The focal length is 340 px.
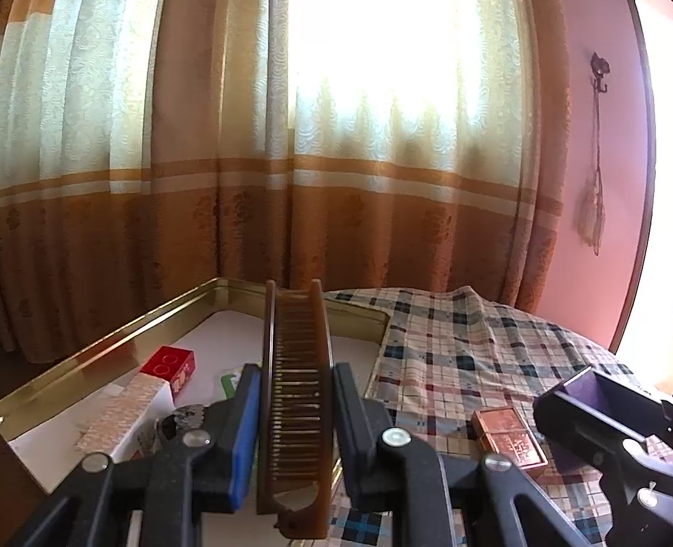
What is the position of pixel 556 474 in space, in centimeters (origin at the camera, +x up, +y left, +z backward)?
(-15.1, -17.9, -18.9)

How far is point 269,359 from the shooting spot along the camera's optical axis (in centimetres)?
11.3

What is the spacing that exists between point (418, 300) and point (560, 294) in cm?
65.2

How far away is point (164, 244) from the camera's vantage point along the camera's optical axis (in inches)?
25.73

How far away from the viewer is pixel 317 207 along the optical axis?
0.719 meters

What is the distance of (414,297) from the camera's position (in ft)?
1.596

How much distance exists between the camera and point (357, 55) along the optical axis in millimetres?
628

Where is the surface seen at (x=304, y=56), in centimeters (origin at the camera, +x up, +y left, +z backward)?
(47.2, 5.5, -62.6)

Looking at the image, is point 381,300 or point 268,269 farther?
point 268,269

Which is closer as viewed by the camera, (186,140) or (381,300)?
(381,300)

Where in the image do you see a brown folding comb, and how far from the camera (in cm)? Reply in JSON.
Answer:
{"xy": [297, 380], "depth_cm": 11.0}

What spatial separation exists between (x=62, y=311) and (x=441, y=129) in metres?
1.218

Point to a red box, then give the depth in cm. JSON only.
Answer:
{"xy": [168, 364], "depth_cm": 23.7}

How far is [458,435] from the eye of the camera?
240mm

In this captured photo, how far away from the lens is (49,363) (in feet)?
3.090

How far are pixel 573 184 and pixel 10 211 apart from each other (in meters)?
1.788

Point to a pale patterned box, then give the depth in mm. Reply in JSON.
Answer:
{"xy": [123, 416], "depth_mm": 149}

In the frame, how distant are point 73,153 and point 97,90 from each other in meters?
0.197

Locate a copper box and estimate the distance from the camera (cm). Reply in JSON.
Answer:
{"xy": [508, 433], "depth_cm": 21.8}

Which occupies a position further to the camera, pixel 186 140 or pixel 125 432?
pixel 186 140

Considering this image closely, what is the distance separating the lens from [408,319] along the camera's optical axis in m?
0.430

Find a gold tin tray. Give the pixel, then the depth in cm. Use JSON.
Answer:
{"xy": [101, 353], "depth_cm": 20.9}
